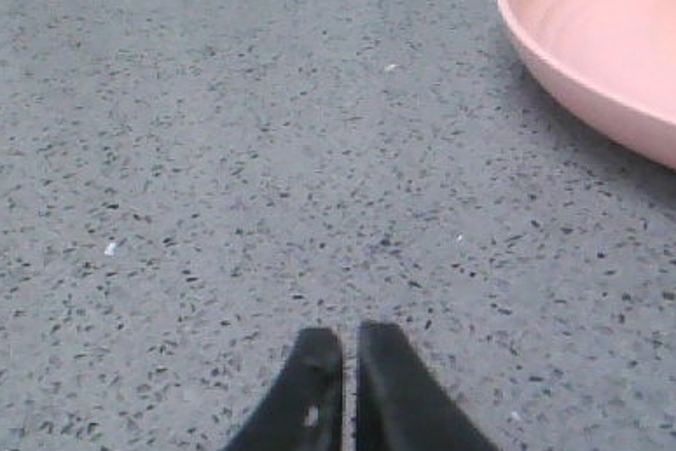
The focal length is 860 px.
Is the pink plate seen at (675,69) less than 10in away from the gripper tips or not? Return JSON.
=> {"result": true}
